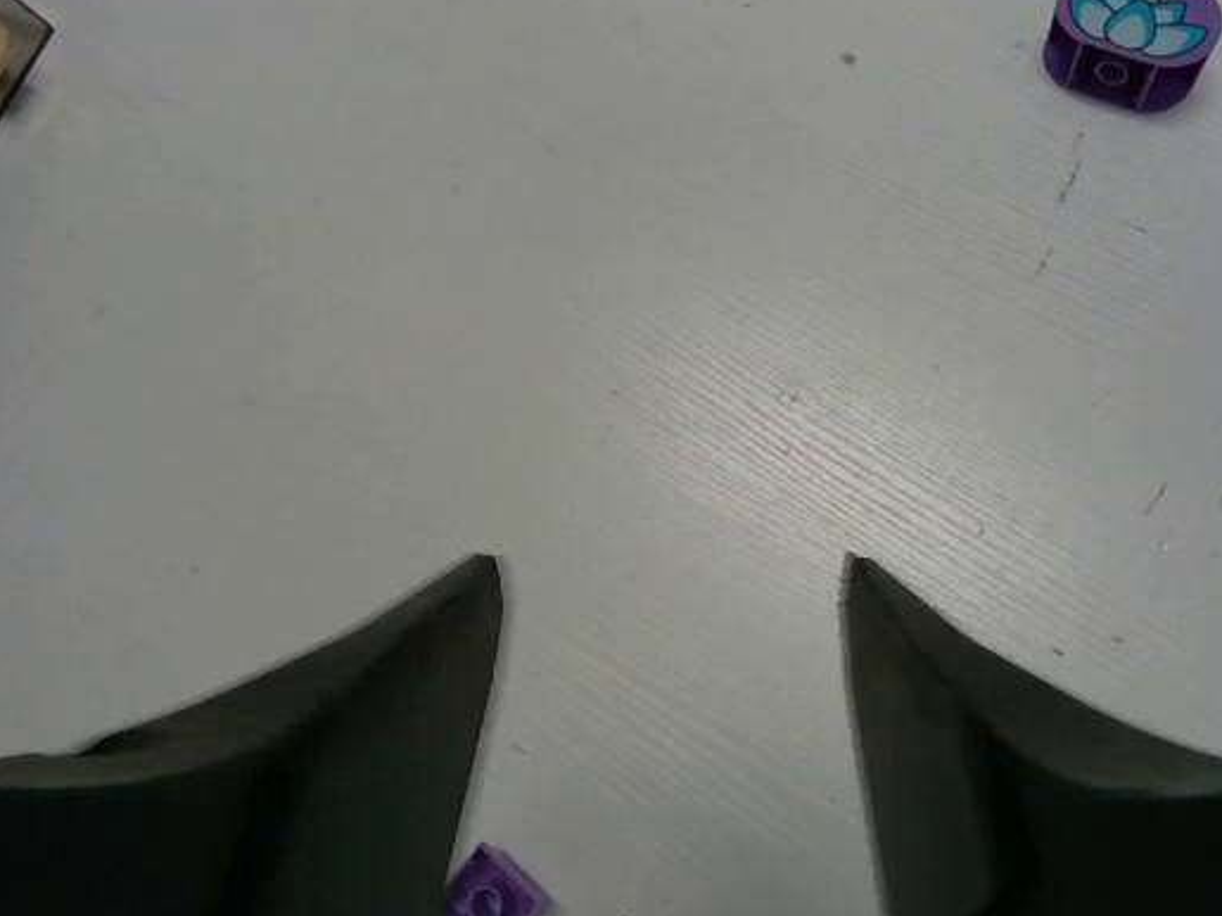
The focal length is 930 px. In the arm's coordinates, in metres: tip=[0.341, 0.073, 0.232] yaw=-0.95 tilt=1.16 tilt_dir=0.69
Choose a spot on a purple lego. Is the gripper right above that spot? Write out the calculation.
Purple lego: at (1135, 34)
Where the gripper would land: (783, 670)
Gap right in the image ≈ 0.142 m
Gap up in the image ≈ 0.239 m
Image right, in the arm's axes = (cos(yaw), sin(yaw)) = (cos(-0.95), sin(-0.95)) = (0.582, -0.813)
Image up, in the arm's axes = (-sin(yaw), cos(yaw)) = (0.813, 0.582)
Move = gap right × image right + gap up × image up = 0.142 × (0.582, -0.813) + 0.239 × (0.813, 0.582) = (0.277, 0.024) m
New position = tip + move = (0.341, 0.073) + (0.277, 0.024) = (0.618, 0.097) m
Length of the move = √(0.277² + 0.024²) = 0.278 m
Lined up (within 0.02 m)? 0.278 ≥ 0.02, so no
